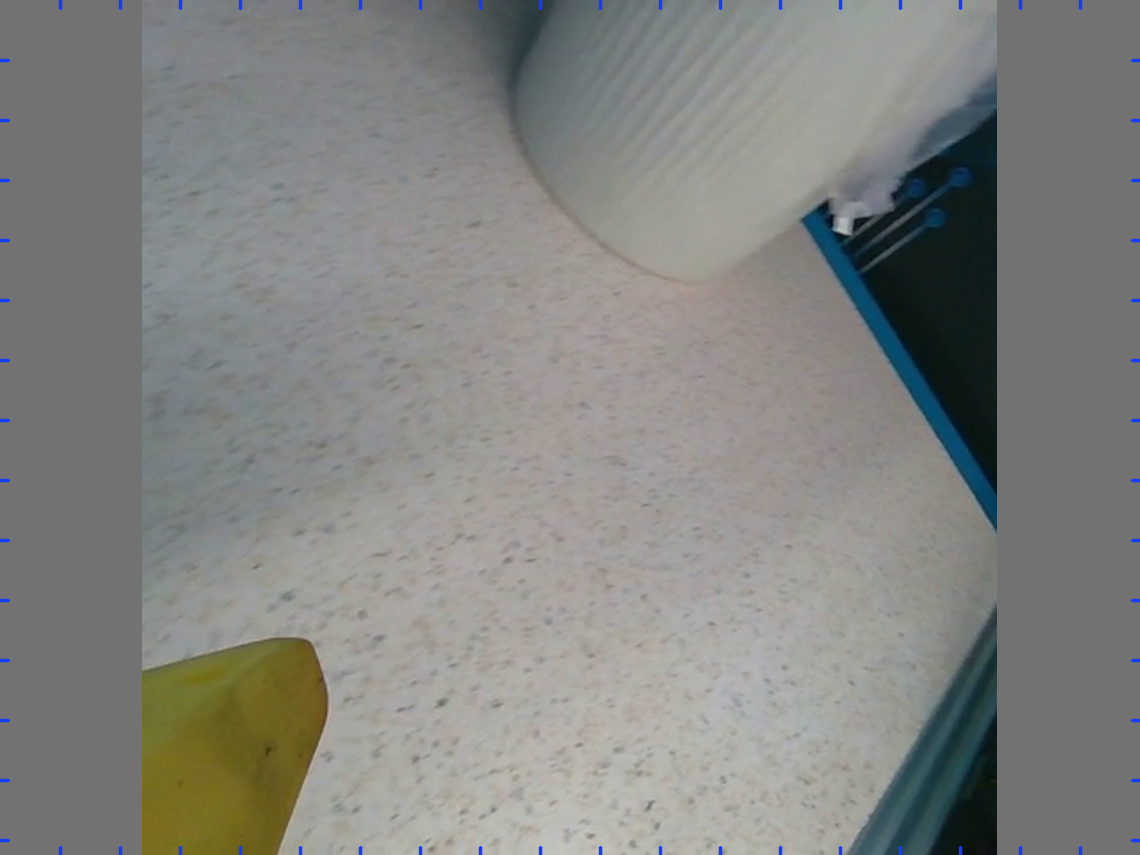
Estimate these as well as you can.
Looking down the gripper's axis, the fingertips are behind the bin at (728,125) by 364 mm.
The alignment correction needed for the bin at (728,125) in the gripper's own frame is 34 mm to the right and 47 mm up.
